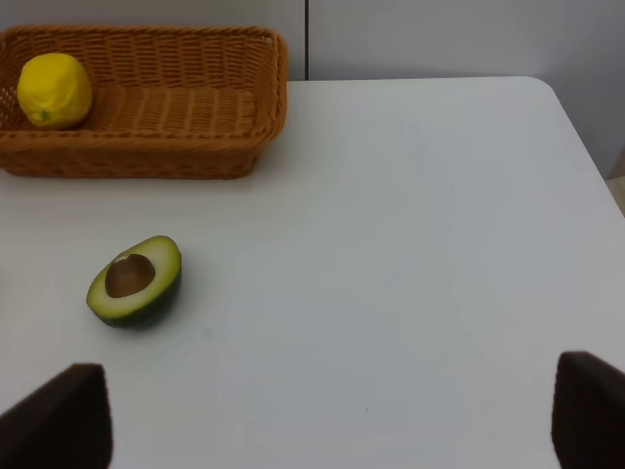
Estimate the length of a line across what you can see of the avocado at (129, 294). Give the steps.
Physical size ≈ 7.9 cm
Endpoints: (103, 321), (177, 247)
Apparent size = √((177 - 103)² + (321 - 247)²) = 105 px
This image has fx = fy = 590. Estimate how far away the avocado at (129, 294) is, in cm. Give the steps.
Depth = focal length × physical size / apparent size = 590 × 7.9 / 105 = 44.4 cm
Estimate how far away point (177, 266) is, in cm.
44.9
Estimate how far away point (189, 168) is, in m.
0.545
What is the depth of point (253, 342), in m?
0.443
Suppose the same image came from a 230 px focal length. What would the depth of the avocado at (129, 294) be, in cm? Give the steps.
Depth = focal length × physical size / apparent size = 230 × 7.9 / 105 = 17.3 cm
